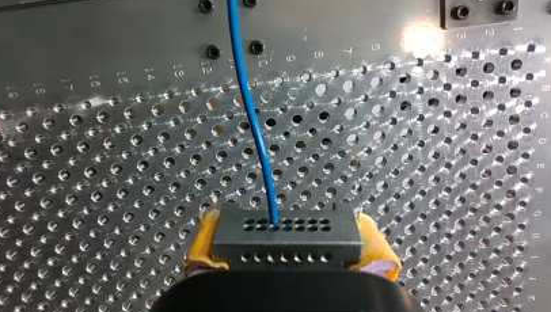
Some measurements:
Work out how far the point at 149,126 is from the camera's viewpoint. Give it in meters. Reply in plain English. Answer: The camera is separated from the point at 149,126 by 0.305 m.
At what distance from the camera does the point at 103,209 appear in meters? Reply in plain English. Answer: The estimated depth of the point at 103,209 from the camera is 0.321 m.
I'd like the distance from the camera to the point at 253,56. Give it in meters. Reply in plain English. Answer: The depth of the point at 253,56 is 0.291 m.
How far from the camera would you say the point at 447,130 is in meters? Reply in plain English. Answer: The image puts the point at 447,130 at a depth of 0.307 m.
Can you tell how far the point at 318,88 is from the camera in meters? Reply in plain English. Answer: Relative to the camera, the point at 318,88 sits at a depth of 0.300 m.
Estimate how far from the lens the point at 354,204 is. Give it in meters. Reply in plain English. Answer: Looking through the camera, the point at 354,204 is about 0.323 m away.
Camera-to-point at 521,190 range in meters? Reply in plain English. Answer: The point at 521,190 is at a depth of 0.320 m.
